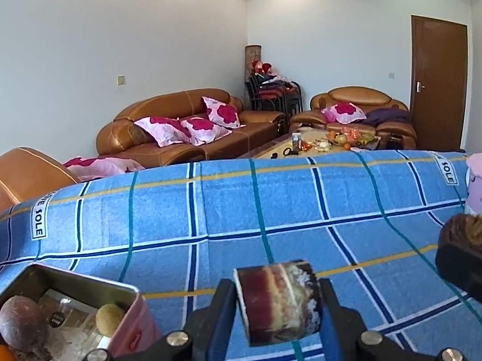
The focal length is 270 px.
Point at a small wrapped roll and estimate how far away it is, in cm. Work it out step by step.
Location: (279, 301)
Endpoints: (240, 309), (319, 296)
Size in pixels = √((319 - 240)² + (309 - 296)²) = 80 px
True size ≈ 2.9 cm
Distance from the camera = focal length · true size / size in pixels = 270 · 2.9 / 80 = 9.8 cm
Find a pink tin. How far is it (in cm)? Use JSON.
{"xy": [58, 314], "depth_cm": 18.6}
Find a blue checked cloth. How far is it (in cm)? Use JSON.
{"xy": [283, 206], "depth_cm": 32.6}
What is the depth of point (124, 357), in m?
0.07
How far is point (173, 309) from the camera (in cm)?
21.2
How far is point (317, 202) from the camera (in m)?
0.33
